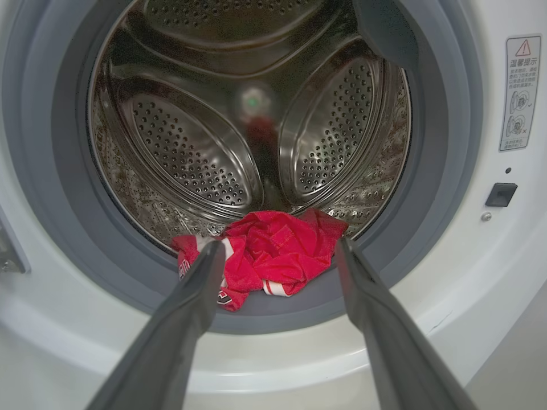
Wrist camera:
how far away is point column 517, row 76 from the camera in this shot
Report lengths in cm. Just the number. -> 18.1
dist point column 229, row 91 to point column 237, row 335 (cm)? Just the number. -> 40.8
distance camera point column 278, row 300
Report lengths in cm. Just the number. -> 29.8
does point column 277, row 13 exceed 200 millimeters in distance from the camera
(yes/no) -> Yes.
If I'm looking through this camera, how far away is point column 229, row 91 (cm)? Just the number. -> 51.0
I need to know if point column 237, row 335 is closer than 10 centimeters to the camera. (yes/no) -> No.
